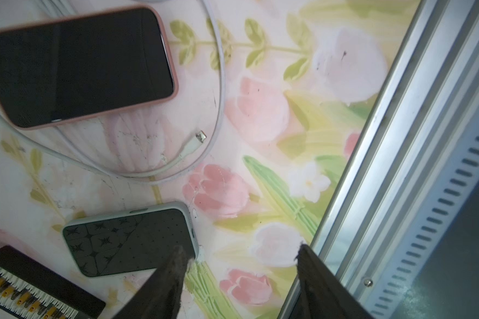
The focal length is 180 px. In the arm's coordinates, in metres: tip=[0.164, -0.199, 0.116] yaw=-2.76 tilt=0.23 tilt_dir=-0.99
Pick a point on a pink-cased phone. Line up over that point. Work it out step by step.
Pink-cased phone: pixel (136, 6)
Spot straight below the gripper: (246, 175)
Offset right in the picture ~ -0.089 m
Offset up in the picture ~ 0.143 m
Picture right, in the arm's axes = (cos(yaw), sin(yaw)) = (cos(-2.76), sin(-2.76)) = (-0.928, -0.372)
Picture up, in the arm's axes = (-sin(yaw), cos(yaw)) = (0.372, -0.928)
Move = offset right * picture right + offset up * picture up = -0.089 * (-0.928, -0.372) + 0.143 * (0.372, -0.928) = (0.136, -0.100) m
Target = tip + move = (0.164, -0.199) + (0.136, -0.100) = (0.300, -0.299) m
Distance to move = sqrt(0.136**2 + (-0.100)**2) = 0.169 m
Already lined up (within 0.02 m)? 0.169 >= 0.02, so no
